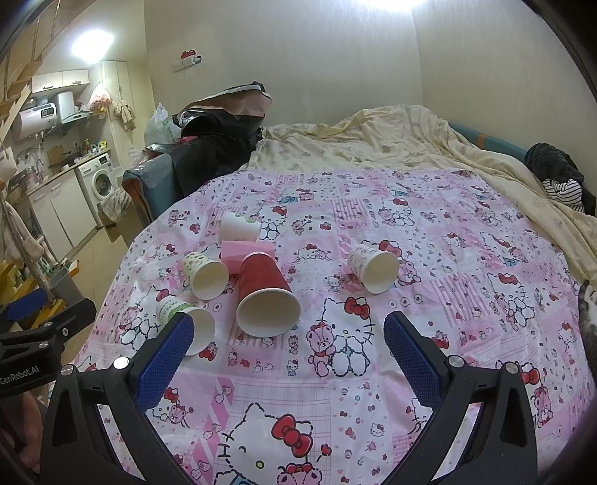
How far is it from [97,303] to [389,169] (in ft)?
5.95

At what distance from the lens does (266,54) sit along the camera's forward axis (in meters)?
1.15

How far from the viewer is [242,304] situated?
0.27 meters

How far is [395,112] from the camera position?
1187 mm

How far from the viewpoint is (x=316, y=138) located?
1.30 meters

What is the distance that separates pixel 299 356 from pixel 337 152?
1.02 meters

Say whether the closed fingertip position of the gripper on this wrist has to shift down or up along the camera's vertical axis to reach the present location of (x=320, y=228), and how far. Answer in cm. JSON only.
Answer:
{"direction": "up", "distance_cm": 8.0}

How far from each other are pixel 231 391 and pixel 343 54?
1.82 meters

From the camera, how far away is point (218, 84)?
126.2 cm

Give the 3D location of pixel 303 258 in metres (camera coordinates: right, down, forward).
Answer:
(0.028, 0.020, 0.442)

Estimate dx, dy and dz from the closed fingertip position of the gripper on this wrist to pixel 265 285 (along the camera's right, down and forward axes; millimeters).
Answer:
(-30, 11, 152)

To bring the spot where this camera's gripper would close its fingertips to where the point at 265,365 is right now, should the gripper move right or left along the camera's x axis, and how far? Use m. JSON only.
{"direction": "left", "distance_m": 0.032}

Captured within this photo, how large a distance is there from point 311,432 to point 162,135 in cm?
129.4

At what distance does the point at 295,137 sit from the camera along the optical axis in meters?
1.31

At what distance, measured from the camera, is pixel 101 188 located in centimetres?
202.1

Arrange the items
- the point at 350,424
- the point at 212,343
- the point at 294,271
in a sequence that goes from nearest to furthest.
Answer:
1. the point at 350,424
2. the point at 212,343
3. the point at 294,271

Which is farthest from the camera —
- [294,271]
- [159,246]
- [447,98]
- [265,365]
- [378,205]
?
[447,98]

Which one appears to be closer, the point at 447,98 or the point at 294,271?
the point at 294,271

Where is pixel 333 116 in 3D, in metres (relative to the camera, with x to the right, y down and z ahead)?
(0.311, -0.916, 1.397)

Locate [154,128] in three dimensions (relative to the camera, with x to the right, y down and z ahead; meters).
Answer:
(-0.703, -0.624, 0.933)

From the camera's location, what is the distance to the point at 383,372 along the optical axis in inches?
9.50

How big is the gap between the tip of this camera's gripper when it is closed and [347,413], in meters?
0.18

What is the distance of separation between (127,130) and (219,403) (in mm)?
3414

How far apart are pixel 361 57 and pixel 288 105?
0.66m

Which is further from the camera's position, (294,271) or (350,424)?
(294,271)

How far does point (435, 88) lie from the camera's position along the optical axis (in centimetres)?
108.6
